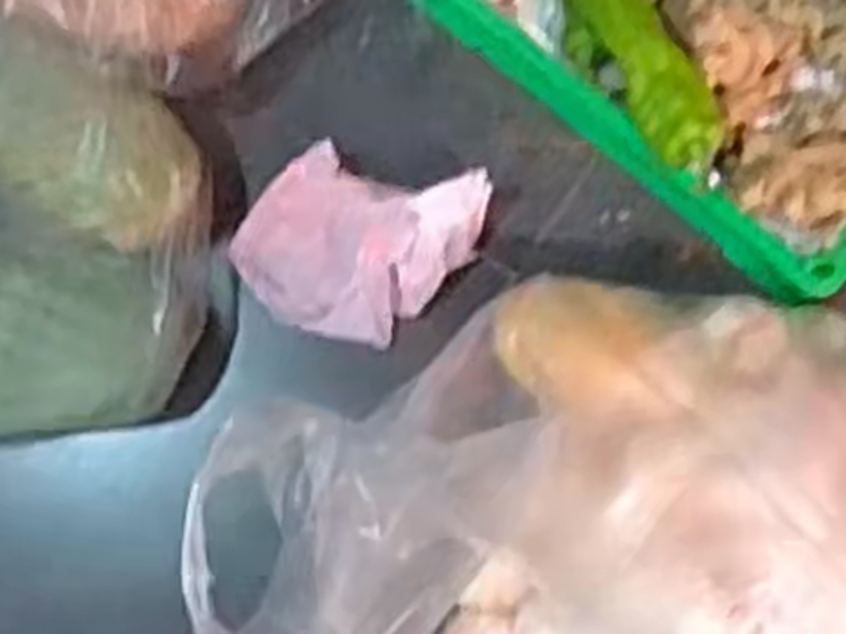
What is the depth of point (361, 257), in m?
1.000
